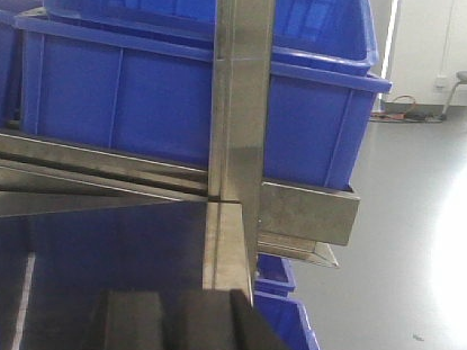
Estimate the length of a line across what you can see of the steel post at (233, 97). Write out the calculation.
Real span ≈ 6.3 cm
Edge pixels: (213, 96), (267, 99)
Span in the image = √((267 − 213)² + (99 − 96)²) = 54 px
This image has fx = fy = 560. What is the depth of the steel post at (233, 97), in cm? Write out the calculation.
Depth = focal length × real span ÷ span in the image = 560 × 6.3 ÷ 54 = 65.3 cm
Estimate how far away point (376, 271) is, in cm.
231.8
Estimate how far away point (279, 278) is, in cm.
136.3
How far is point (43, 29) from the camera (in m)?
0.708
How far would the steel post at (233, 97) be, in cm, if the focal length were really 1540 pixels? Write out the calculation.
Depth = focal length × real span ÷ span in the image = 1540 × 6.3 ÷ 54 = 179.7 cm
